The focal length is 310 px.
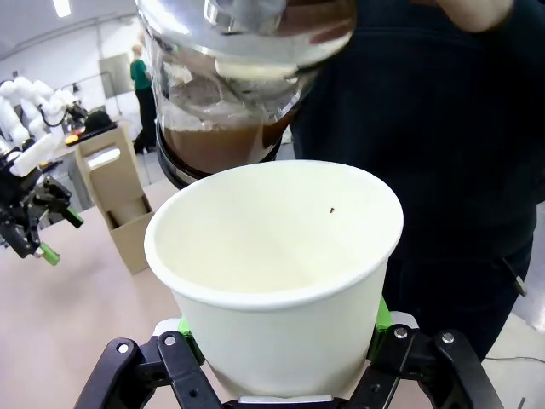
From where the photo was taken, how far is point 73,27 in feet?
13.495

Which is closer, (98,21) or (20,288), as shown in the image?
(20,288)

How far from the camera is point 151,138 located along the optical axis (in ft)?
14.427

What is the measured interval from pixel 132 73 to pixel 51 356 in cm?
462.6

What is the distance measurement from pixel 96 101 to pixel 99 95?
0.124 metres

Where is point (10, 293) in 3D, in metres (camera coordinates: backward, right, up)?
(-0.460, -0.543, -0.170)

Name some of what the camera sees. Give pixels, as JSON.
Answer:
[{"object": "tall white tapered paper cup", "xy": [272, 256]}, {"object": "amber-brown drink", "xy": [217, 141]}]

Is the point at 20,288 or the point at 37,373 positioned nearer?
the point at 37,373

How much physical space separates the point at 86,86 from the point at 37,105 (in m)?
3.865

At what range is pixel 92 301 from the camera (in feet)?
1.423

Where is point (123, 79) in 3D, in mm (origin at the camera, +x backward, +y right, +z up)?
(-5203, -2897, 2561)

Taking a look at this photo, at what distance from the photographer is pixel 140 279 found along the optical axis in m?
0.471

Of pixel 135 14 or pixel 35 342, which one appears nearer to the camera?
pixel 35 342

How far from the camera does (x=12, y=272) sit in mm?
530

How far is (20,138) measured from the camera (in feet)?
4.562

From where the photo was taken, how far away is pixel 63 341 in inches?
14.07

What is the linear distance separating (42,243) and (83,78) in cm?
594.2

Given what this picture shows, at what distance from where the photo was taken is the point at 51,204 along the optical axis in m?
0.415
